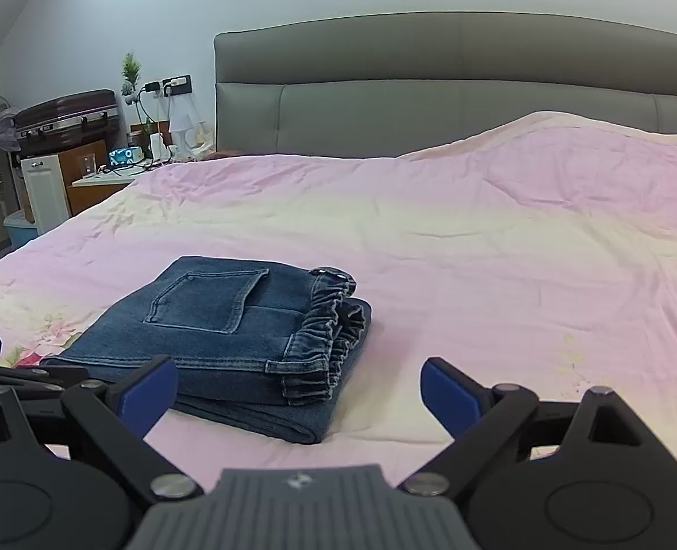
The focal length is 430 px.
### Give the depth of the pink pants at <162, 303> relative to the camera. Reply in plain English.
The camera can't see the pink pants from here.

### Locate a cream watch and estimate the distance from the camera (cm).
I can't spot any cream watch.

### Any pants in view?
Yes

